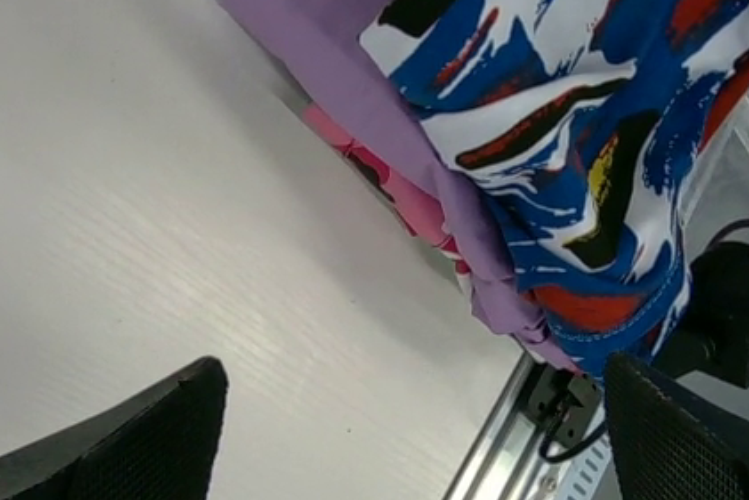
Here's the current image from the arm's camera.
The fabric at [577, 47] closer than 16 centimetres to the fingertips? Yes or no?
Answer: no
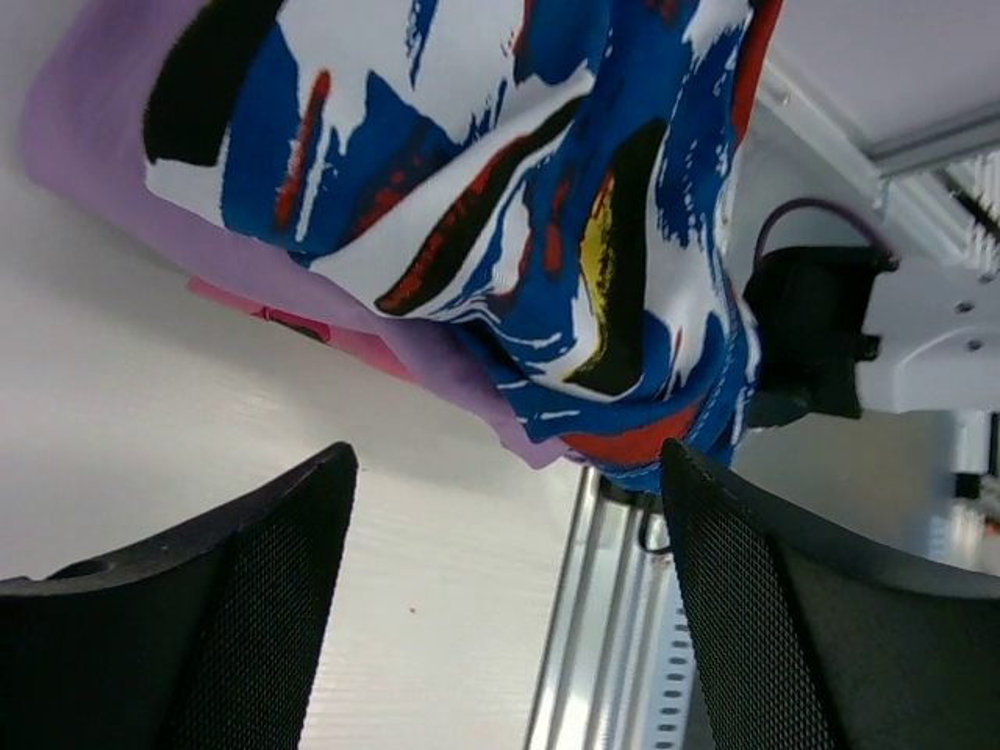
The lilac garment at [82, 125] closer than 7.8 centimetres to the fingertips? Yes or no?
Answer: no
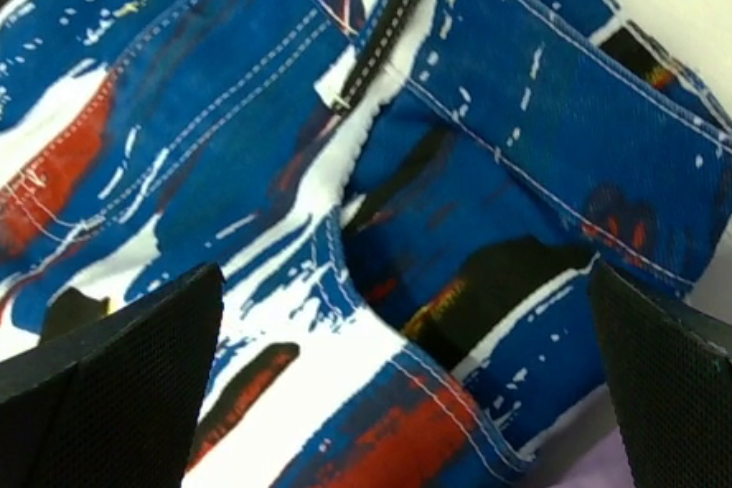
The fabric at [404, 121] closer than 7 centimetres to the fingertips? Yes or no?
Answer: yes
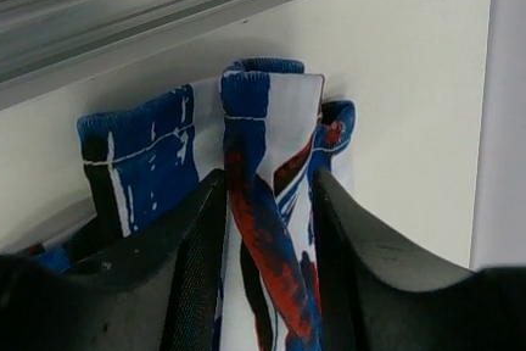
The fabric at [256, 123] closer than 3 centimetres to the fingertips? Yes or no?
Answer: yes
